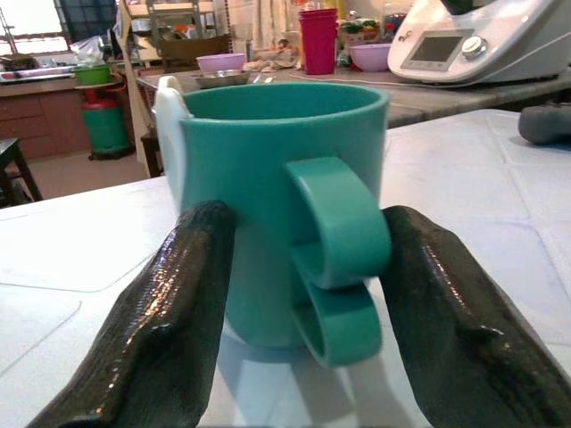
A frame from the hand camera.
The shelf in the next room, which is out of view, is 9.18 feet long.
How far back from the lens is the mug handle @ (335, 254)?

about 7.3cm

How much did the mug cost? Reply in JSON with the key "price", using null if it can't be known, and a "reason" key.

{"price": null, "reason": "The photo doesn't show what the mug cost."}

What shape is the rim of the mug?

The rim of the mug is round.

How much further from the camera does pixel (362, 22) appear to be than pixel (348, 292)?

about 93.5cm

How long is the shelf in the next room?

The shelf in the next room is 9.18 feet long.

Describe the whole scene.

A green mug is between two dark gripper fingers, above a white surface. Behind it is a cluttered counter with bowls, a pink container and a white appliance with a small screen and a knob. A window and some cabinets can be seen on the left.

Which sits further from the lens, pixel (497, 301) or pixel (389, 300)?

pixel (389, 300)

